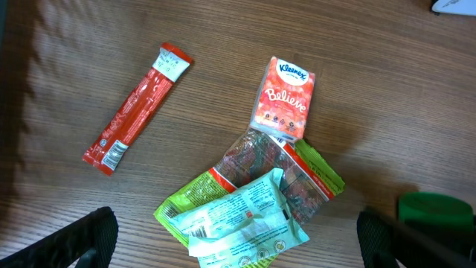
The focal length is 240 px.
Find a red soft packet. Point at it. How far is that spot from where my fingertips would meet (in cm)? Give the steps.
Where the fingertips would meet: at (235, 220), depth ~ 9.5 cm
Red soft packet: at (103, 155), depth ~ 25.2 cm
Ahead = object depth - fingertip depth = 25.2 - 9.5 = 15.7 cm
Right of the fingertips ~ -14.1 cm
Down from the fingertips ~ -1.2 cm
Distance = sqrt(ahead**2 + right**2 + down**2) = sqrt(15.7**2 + (-14.1)**2 + (-1.2)**2) = 21.1 cm
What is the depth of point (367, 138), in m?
0.294
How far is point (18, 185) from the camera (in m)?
0.252
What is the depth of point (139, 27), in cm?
25.0
